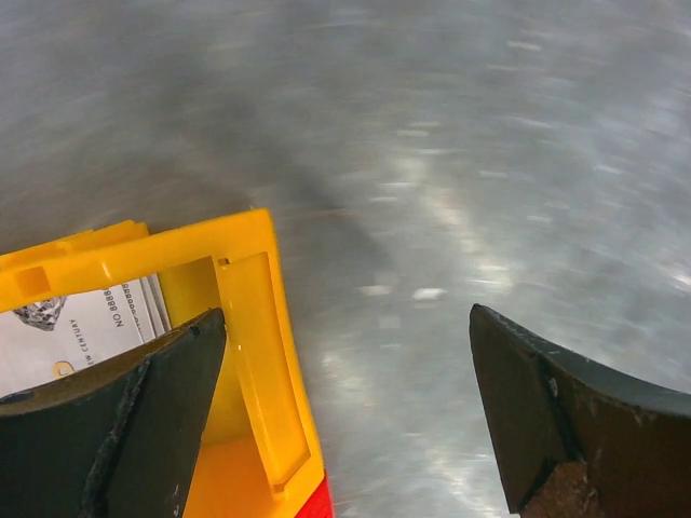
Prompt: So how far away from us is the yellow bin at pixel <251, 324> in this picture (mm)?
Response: 148

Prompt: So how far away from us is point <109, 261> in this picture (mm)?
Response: 118

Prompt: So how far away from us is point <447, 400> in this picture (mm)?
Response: 222

